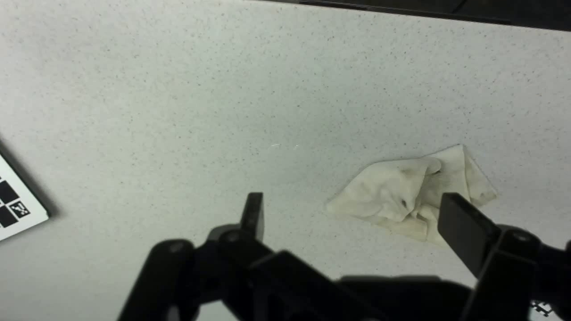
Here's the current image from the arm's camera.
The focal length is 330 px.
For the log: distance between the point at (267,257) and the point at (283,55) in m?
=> About 0.322 m.
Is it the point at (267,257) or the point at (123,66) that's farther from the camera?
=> The point at (123,66).
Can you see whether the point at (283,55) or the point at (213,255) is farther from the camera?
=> The point at (283,55).
